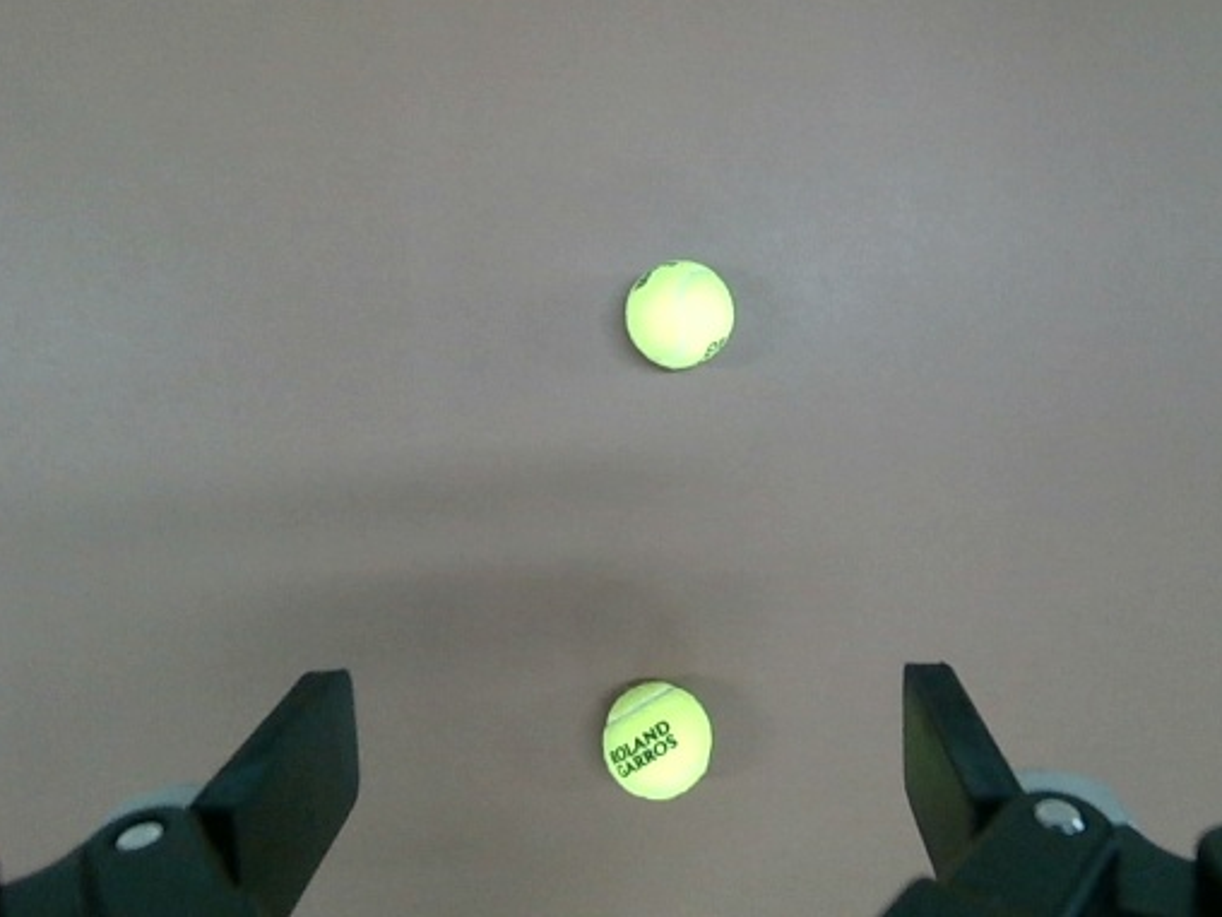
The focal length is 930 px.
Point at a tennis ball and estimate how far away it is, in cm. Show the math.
Position in the image: (655, 725)
Edges: (604, 741), (710, 741)
Size in pixels = 710 − 604 = 106 px
Physical size ≈ 6.4 cm
Distance from the camera = focal length × physical size ÷ size in pixels = 930 × 6.4 ÷ 106 = 56.2 cm
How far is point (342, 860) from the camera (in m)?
0.604
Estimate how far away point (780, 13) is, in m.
0.621
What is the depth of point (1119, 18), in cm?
62.8
